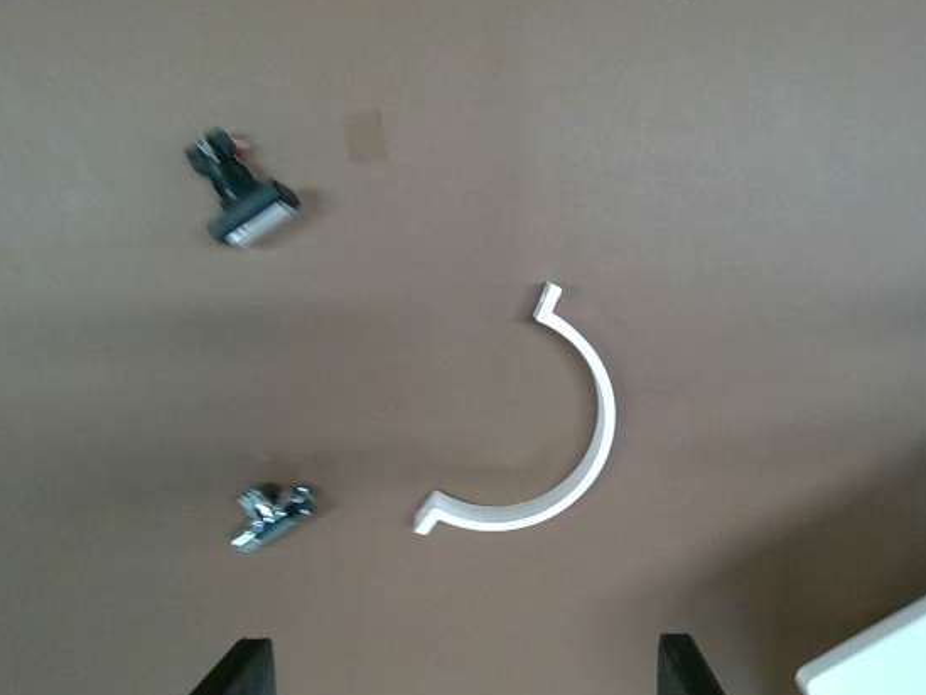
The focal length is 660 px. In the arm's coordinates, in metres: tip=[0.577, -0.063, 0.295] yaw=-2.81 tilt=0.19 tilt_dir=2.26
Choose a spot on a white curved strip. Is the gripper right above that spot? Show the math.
White curved strip: pixel (441, 506)
Going straight down, the gripper lands at: (467, 383)
Gap right in the picture ≈ -0.021 m
Gap up in the picture ≈ -0.083 m
Picture right, in the arm's axes = (cos(yaw), sin(yaw)) = (cos(-2.81), sin(-2.81)) = (-0.946, -0.326)
Picture up, in the arm's axes = (-sin(yaw), cos(yaw)) = (0.326, -0.946)
Move = gap right × picture right + gap up × picture up = -0.021 × (-0.946, -0.326) + (-0.083) × (0.326, -0.946) = (-0.007, 0.085) m
Target = tip + move = (0.577, -0.063) + (-0.007, 0.085) = (0.570, 0.022) m
Distance to move = √((-0.007)² + 0.085²) = 0.085 m
Lined up (within 0.02 m)? 0.085 ≥ 0.02, so no
